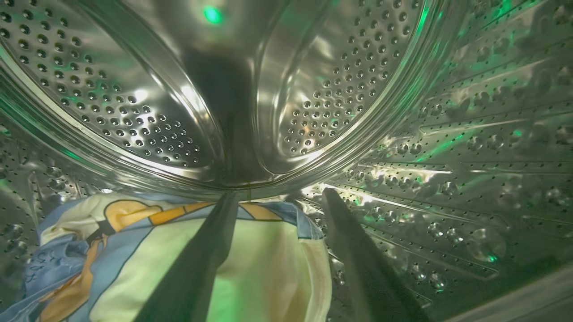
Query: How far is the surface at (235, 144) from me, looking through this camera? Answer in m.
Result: around 0.313 meters
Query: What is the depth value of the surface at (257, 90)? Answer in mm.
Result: around 261 millimeters
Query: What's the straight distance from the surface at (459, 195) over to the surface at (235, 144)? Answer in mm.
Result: around 269 millimeters
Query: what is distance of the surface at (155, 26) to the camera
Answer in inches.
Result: around 8.2 inches
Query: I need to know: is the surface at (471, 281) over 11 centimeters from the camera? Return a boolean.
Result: true
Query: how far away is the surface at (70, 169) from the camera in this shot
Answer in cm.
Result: around 25.9 centimeters
